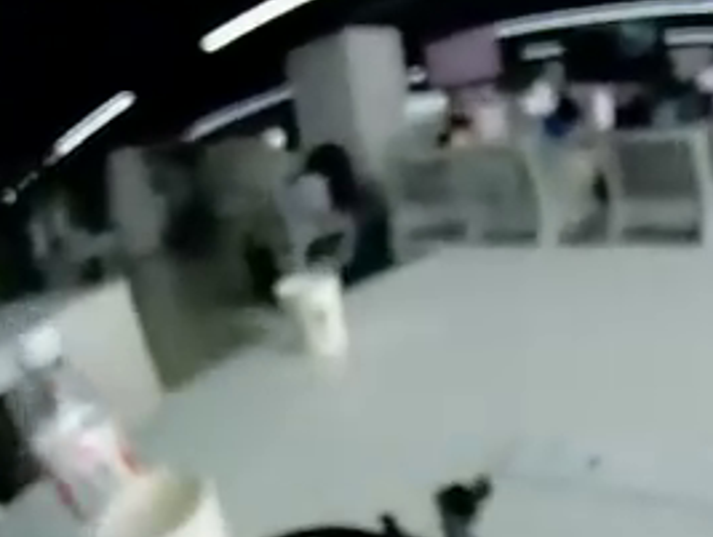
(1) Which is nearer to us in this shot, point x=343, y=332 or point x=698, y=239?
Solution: point x=343, y=332
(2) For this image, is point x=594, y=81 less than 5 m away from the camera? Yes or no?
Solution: yes
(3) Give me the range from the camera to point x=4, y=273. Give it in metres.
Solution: 4.26
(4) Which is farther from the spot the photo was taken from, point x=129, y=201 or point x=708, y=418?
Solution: point x=129, y=201
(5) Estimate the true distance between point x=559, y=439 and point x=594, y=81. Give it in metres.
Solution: 3.07
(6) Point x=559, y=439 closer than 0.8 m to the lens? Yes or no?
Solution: yes
